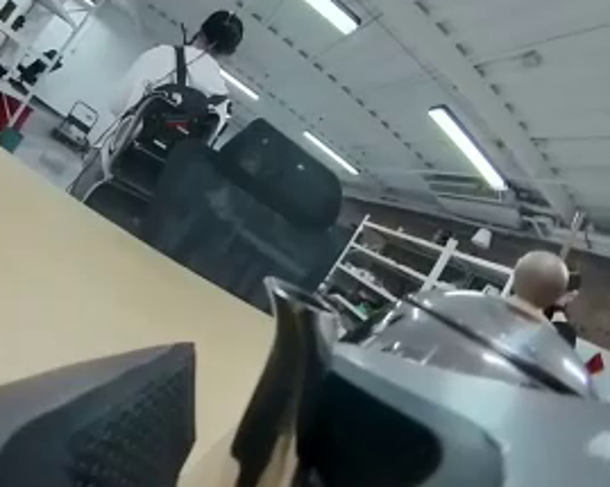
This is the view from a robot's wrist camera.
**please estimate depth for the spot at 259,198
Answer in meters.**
0.553m

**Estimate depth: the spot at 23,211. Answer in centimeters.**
29.9cm

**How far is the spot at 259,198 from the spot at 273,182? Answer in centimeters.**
3.5cm

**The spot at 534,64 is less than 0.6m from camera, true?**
No

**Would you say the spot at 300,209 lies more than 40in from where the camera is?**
No

